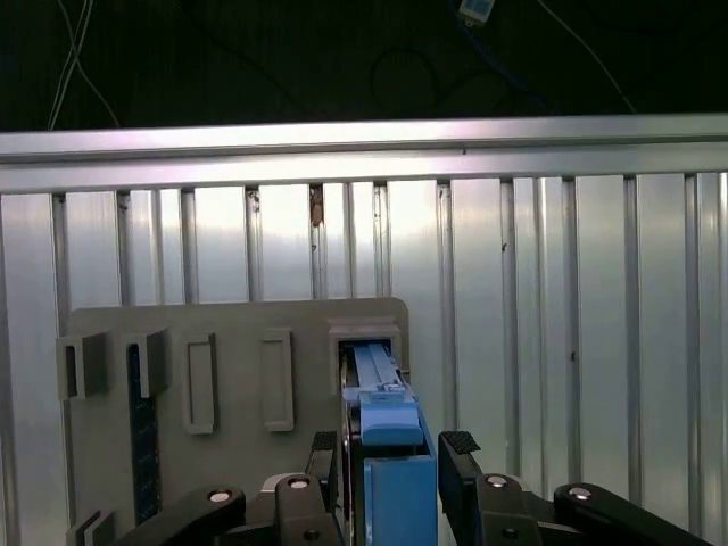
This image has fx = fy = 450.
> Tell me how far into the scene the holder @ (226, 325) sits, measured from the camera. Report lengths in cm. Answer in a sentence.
From the viewpoint of this photo, the holder @ (226, 325) is 26.9 centimeters away.
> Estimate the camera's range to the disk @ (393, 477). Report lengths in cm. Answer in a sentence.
The disk @ (393, 477) lies at roughly 12.1 centimeters from the camera.
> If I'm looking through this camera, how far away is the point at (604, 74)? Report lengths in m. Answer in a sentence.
From the lens, the point at (604, 74) is about 1.087 meters away.
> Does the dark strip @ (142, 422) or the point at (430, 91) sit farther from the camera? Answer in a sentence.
Between the dark strip @ (142, 422) and the point at (430, 91), the object deeper in the scene is the point at (430, 91).
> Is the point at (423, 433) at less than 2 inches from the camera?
no
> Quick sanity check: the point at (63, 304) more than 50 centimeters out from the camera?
no
